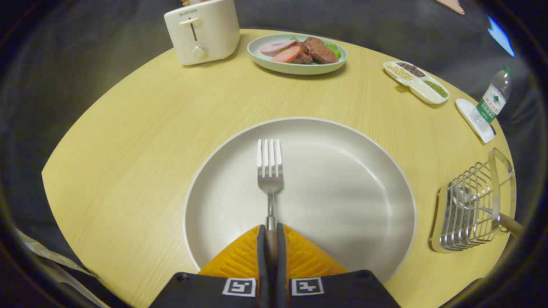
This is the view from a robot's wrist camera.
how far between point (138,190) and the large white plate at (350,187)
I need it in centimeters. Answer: approx 24.8 centimeters
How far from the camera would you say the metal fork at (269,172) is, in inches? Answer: Estimated at 7.1 inches.
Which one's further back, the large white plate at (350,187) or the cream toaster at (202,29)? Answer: Farther: the cream toaster
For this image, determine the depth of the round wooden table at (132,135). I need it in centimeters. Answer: The round wooden table at (132,135) sits about 24.4 centimeters away.
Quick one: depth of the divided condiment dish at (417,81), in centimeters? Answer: Estimated at 30.1 centimeters.
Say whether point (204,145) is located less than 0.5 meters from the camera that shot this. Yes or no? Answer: Yes
